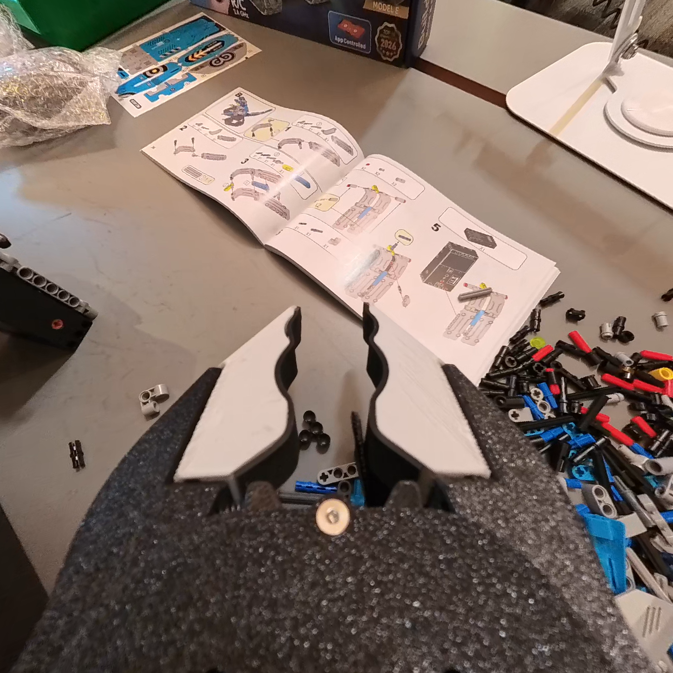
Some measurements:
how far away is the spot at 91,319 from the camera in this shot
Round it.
About 21 centimeters.

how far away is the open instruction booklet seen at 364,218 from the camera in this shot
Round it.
About 22 centimeters.

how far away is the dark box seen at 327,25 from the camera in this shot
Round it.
About 31 centimeters.

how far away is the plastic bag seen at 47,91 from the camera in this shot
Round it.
About 25 centimeters.

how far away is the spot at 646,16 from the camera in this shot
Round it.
About 152 centimeters.

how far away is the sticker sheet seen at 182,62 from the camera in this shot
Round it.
About 33 centimeters.

